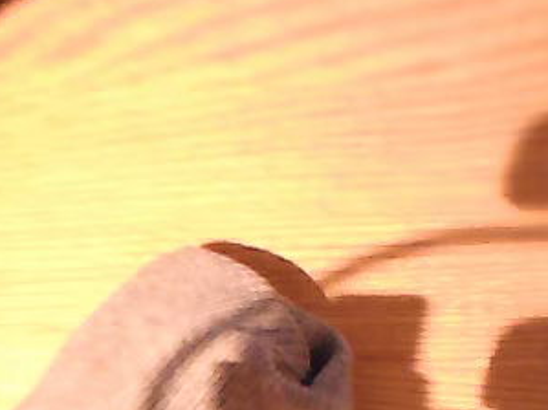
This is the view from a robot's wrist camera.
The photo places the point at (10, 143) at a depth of 25.5 centimeters.
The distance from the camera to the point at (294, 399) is 19.1 centimeters.
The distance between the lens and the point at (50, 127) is 25.4 centimeters.
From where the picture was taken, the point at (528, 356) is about 22.4 centimeters away.
